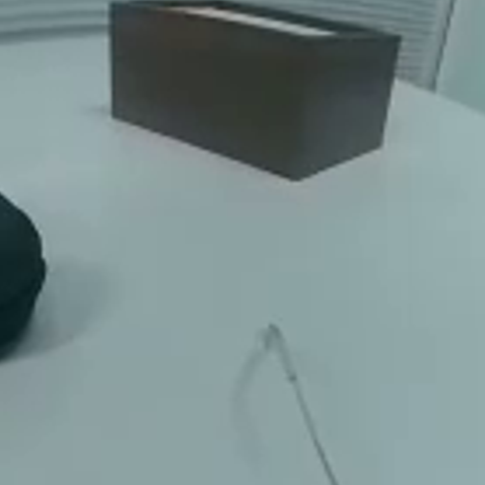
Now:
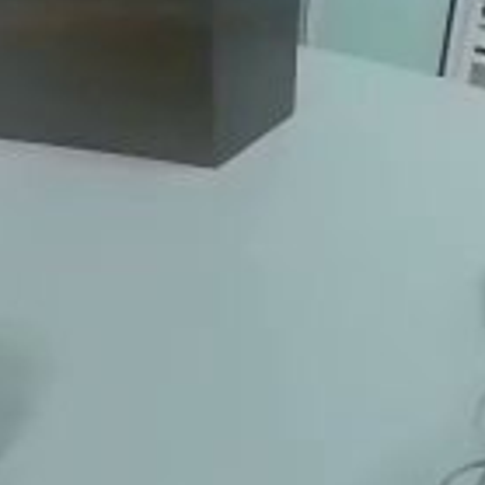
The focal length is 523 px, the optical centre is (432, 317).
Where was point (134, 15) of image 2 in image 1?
[251, 47]
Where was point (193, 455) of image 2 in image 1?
[194, 378]
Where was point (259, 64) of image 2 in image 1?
[350, 103]
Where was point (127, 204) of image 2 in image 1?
[217, 196]
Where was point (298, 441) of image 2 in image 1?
[271, 388]
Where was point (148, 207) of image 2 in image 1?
[232, 202]
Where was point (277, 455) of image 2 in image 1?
[251, 393]
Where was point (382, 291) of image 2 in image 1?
[386, 301]
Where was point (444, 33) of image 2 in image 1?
out of view
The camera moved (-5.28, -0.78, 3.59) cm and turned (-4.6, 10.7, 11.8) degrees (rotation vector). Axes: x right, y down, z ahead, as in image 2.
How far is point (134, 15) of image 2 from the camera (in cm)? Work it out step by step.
Same point in image 1: (251, 47)
Lens distortion: too large to triangulate
Depth by eye ≈ 23.8 cm
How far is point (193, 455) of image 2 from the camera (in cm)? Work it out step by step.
Same point in image 1: (194, 378)
Lens distortion: too large to triangulate
Depth by eye ≈ 13.5 cm
